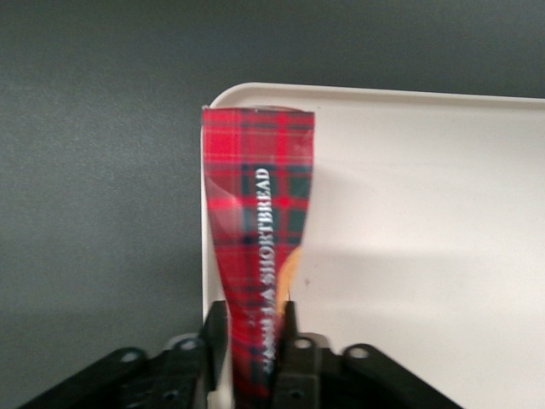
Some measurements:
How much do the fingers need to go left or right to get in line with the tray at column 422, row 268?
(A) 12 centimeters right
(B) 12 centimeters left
(A)
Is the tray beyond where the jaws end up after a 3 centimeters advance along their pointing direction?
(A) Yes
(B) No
(A)
